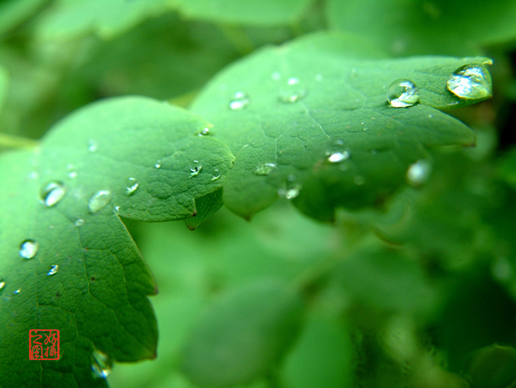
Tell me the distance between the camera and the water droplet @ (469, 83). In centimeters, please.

about 4.8 cm

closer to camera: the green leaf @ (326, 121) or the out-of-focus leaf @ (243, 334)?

the green leaf

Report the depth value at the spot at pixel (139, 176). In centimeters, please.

about 5.1 cm

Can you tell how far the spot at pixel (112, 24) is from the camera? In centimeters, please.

about 8.4 cm

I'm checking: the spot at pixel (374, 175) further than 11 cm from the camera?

nope

